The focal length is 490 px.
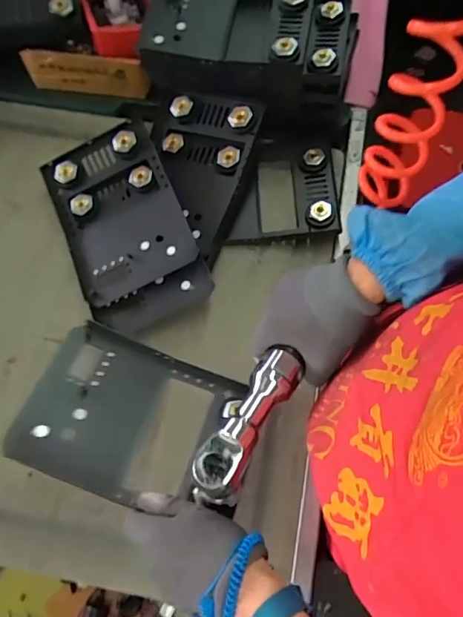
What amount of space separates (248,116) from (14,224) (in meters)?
0.346

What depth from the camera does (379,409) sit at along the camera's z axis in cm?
31.8

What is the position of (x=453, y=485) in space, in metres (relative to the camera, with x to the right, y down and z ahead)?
(0.107, 0.085, 0.233)

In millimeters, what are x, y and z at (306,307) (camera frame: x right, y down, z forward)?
(63, -1, 407)

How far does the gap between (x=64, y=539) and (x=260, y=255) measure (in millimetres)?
399

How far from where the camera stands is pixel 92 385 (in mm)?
479

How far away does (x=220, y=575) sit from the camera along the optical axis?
360 mm

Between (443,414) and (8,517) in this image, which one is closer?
(443,414)

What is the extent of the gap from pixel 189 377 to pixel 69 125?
0.441 meters

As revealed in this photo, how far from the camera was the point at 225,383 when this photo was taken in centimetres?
50.8

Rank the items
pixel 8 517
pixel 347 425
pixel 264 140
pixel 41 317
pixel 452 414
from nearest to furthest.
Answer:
pixel 452 414, pixel 347 425, pixel 8 517, pixel 41 317, pixel 264 140

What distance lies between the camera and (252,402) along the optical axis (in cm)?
40.3

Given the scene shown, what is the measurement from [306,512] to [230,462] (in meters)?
0.204

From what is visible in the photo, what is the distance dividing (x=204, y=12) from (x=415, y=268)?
0.499m

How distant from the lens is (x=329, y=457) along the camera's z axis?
1.163 feet

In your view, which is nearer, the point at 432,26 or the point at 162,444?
the point at 432,26

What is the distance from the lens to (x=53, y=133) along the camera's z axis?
705mm

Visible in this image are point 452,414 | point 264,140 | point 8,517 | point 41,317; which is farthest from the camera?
point 264,140

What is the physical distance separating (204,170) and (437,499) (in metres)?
0.503

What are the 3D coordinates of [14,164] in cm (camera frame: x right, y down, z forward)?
(-31.3, -20.8, 69.9)

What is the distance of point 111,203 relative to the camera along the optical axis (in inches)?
25.36

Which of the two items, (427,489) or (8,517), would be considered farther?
(8,517)

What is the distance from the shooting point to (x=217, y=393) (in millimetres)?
509
